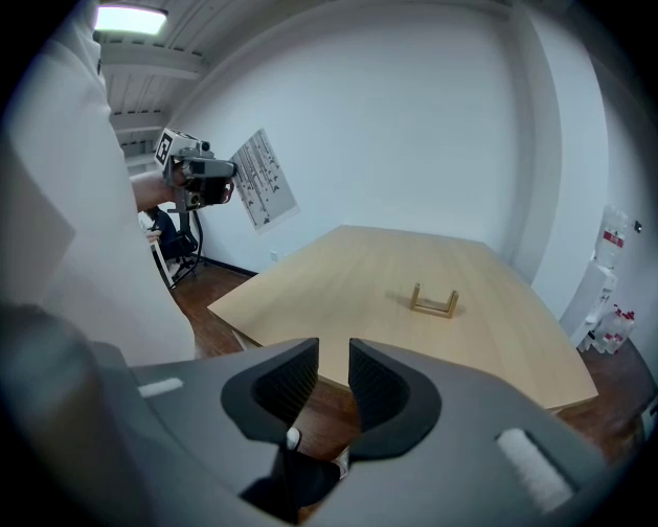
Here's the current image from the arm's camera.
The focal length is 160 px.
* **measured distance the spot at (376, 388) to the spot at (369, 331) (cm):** 23.9
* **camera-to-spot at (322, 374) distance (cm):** 21.9
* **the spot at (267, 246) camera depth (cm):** 159.7
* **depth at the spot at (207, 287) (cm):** 188.0
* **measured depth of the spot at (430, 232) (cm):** 89.5
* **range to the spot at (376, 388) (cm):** 7.2
